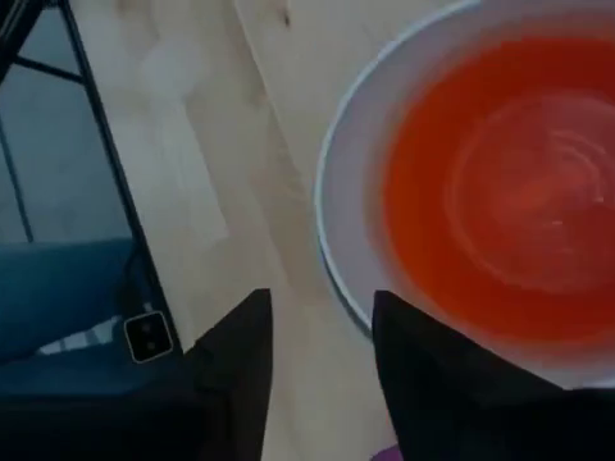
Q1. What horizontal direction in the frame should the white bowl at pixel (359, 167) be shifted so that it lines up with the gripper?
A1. left

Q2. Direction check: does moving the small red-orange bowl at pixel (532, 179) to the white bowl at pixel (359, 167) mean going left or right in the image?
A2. left

